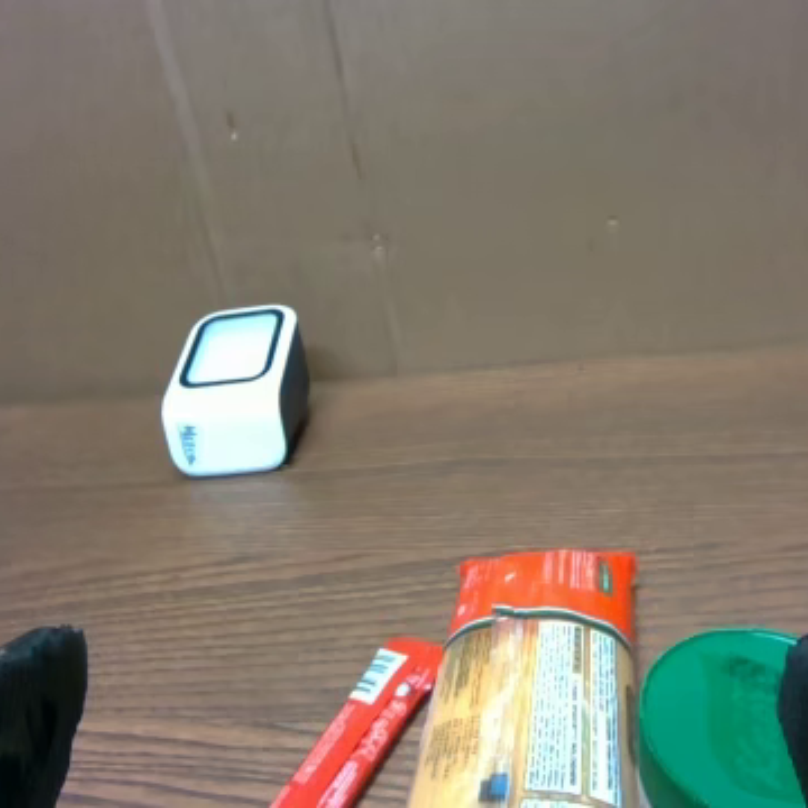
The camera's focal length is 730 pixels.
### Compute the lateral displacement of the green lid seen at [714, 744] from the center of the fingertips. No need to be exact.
7 centimetres right

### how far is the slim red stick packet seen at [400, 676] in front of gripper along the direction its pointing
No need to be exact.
17 centimetres

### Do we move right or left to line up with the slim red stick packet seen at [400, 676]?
left

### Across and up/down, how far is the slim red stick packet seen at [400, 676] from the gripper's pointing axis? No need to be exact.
2 centimetres left, 17 centimetres down

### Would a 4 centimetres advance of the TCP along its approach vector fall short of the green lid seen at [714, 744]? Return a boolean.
true

